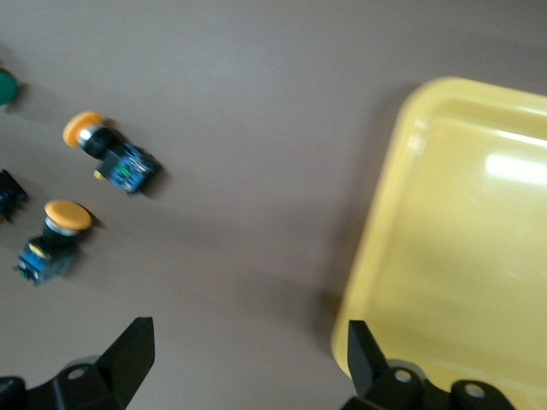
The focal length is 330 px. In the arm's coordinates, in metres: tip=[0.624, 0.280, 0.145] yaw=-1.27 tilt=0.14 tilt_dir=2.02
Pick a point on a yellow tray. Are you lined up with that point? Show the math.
Yellow tray: at (447, 286)
Spot straight below the gripper: (284, 248)
Offset right in the picture ≈ 0.145 m
Offset up in the picture ≈ -0.032 m
Picture right, in the arm's axes = (cos(yaw), sin(yaw)) = (cos(-1.27), sin(-1.27)) = (0.296, -0.955)
Picture up, in the arm's axes = (-sin(yaw), cos(yaw)) = (0.955, 0.296)
Move = offset right × picture right + offset up × picture up = 0.145 × (0.296, -0.955) + (-0.032) × (0.955, 0.296) = (0.012, -0.148) m
New position = tip + move = (0.624, 0.280) + (0.012, -0.148) = (0.636, 0.132) m
Distance to move = √(0.012² + (-0.148)²) = 0.148 m
Lined up (within 0.02 m)? 0.148 ≥ 0.02, so no
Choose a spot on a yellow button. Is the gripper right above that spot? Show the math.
Yellow button: at (69, 215)
Spot straight below the gripper: (284, 248)
Offset right in the picture ≈ -0.200 m
Offset up in the picture ≈ 0.034 m
Picture right, in the arm's axes = (cos(yaw), sin(yaw)) = (cos(-1.27), sin(-1.27)) = (0.296, -0.955)
Picture up, in the arm's axes = (-sin(yaw), cos(yaw)) = (0.955, 0.296)
Move = offset right × picture right + offset up × picture up = -0.200 × (0.296, -0.955) + 0.034 × (0.955, 0.296) = (-0.027, 0.201) m
New position = tip + move = (0.624, 0.280) + (-0.027, 0.201) = (0.597, 0.481) m
Distance to move = √((-0.027)² + 0.201²) = 0.203 m
Lined up (within 0.02 m)? 0.203 ≥ 0.02, so no
